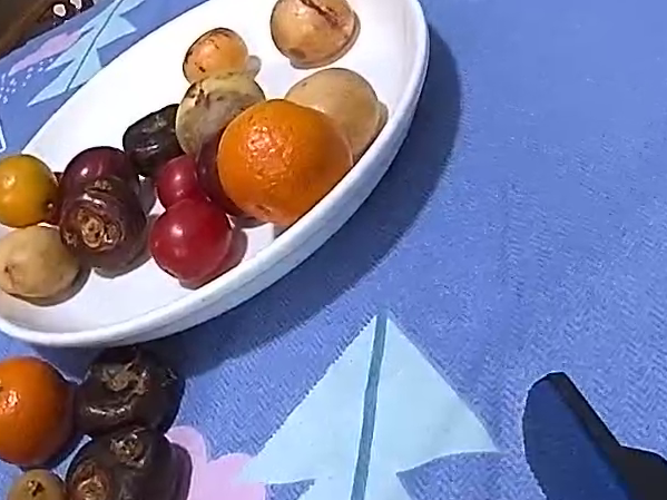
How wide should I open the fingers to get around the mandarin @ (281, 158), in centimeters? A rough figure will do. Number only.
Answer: 4
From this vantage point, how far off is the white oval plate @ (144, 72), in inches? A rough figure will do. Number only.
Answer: 17
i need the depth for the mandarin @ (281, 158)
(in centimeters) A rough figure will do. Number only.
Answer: 23
